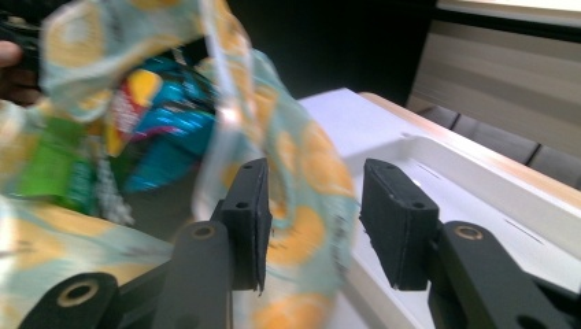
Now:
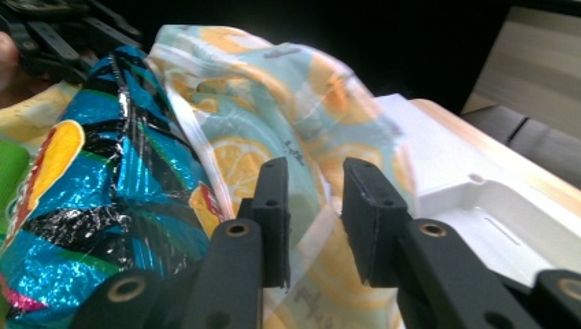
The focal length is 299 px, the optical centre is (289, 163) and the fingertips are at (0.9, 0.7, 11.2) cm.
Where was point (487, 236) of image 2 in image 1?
[420, 178]
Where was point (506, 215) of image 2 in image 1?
[432, 161]
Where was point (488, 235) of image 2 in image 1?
[421, 177]
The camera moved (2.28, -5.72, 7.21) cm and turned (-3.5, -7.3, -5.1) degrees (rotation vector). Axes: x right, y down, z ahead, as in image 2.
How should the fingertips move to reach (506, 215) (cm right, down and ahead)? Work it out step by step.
In image 1: (432, 161)
Lens distortion: small
Corrected for the turn = (432, 161) rotated by (3.5, 7.3, 5.1) degrees = (483, 157)
Shift in y = 157 - 215 = -58 px
Pixels from centre = 157 - 163 = -6 px
Depth = (focal length * move down - pixels from centre * move ahead) / shift = (299 * (-5.72) - (-6) * 7.21) / (-58) = (-1710.28 - (-43.26)) / (-58) = -1667.02 / (-58) = 28.7 cm
Right of the camera ≈ 21.0 cm
Down from the camera ≈ 5.1 cm
Offset = (right, down, depth) - fingertips = (21.0, 5.1, 28.7) - (0.9, 0.7, 11.2) = (20.1, 4.4, 17.5) cm
Would the fingertips close on that exact spot? no
